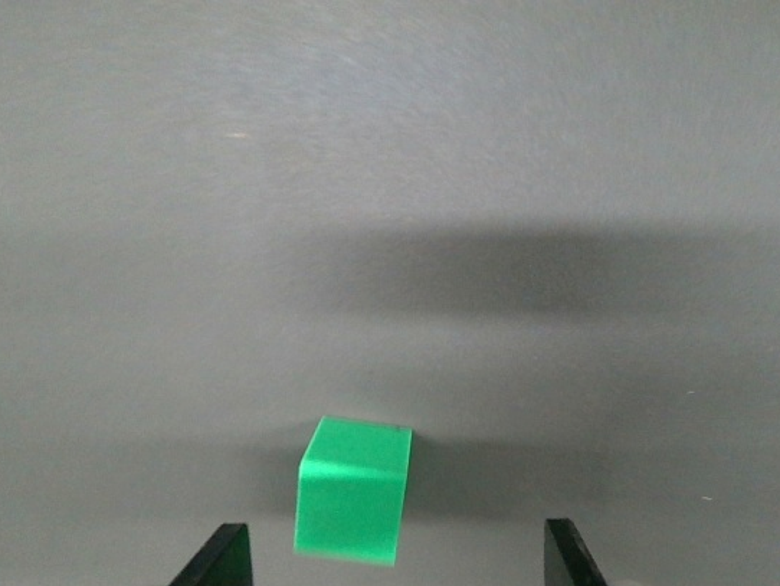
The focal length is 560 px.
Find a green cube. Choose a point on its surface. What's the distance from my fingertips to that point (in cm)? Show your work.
Where the fingertips would meet: pixel (399, 562), depth ≈ 16.4 cm
Green cube: pixel (353, 490), depth ≈ 17.8 cm
Forward = object depth - fingertip depth = 17.8 - 16.4 = 1.4 cm
Right of the fingertips ≈ -1.6 cm
Down from the fingertips ≈ -1.8 cm
Total distance = √(forward² + right² + down²) = √(1.4² + (-1.6)² + (-1.8)²) = 2.8 cm
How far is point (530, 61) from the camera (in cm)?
16.9
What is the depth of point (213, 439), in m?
0.211
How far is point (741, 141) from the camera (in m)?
0.175
